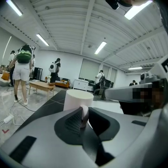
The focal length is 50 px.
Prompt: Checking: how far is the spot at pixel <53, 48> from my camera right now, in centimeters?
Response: 297.5

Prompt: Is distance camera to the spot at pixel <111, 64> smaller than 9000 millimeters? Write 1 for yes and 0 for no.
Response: 1

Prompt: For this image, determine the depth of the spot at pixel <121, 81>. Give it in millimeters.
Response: 4174

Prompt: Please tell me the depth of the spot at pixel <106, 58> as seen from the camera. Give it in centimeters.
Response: 325.3

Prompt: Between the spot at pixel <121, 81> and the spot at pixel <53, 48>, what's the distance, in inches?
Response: 261.3

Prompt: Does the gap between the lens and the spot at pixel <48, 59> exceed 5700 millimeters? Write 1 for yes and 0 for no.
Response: 0

